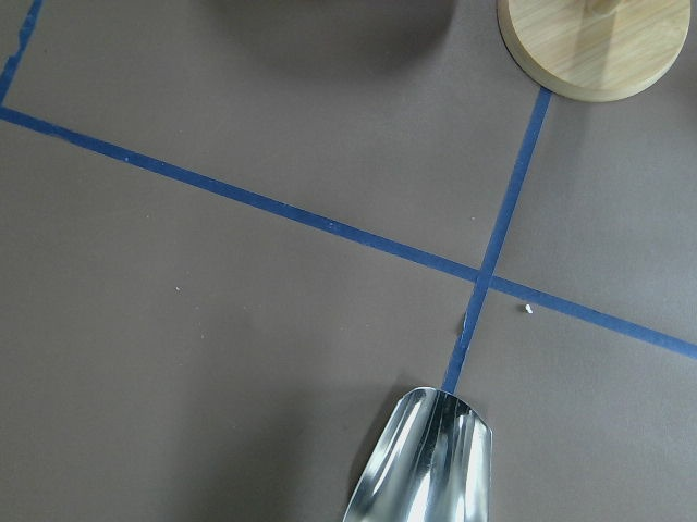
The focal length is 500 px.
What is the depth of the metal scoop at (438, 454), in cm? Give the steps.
True size ≈ 8.7 cm
Edges: (371, 454), (490, 454)
Apparent size = 490 - 371 = 119 px
Depth = focal length · true size / apparent size = 500 · 8.7 / 119 = 36.6 cm
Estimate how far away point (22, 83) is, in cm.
38.9
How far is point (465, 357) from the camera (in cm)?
37.6
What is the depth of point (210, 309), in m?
0.375
